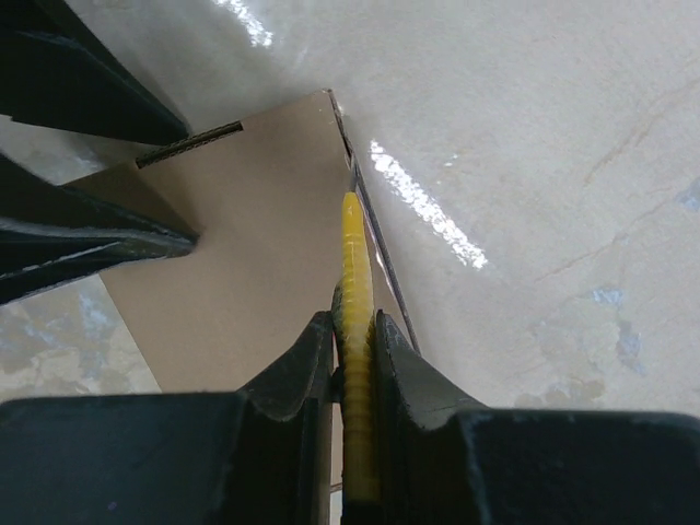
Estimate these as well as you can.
sensor-to-spot at pixel (x=94, y=291) distance:
23.9 cm
the spot at pixel (x=261, y=280) distance from viewpoint:
20.6 cm
the spot at pixel (x=515, y=218) distance from lens:
23.6 cm
camera range to the spot at pixel (x=359, y=403):
10.8 cm
the spot at pixel (x=359, y=403) / the spot at pixel (x=515, y=218) distance:
16.6 cm
camera depth of the spot at pixel (x=607, y=80):
21.7 cm
distant one of the spot at pixel (x=458, y=203), the spot at pixel (x=396, y=400):
The spot at pixel (x=458, y=203)
